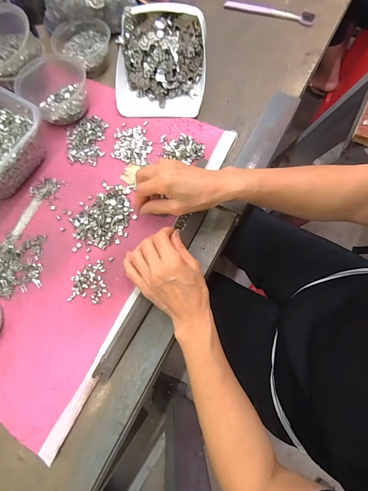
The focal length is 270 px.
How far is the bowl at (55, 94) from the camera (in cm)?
46.1
